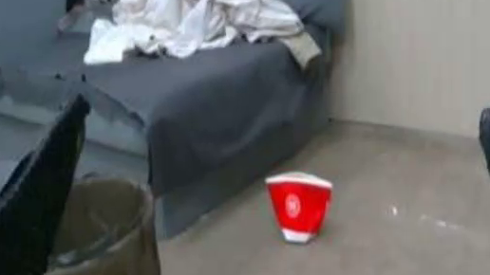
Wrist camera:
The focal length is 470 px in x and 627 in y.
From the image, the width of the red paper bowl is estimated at 12.5 cm.
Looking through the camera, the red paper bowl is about 100.7 cm away.
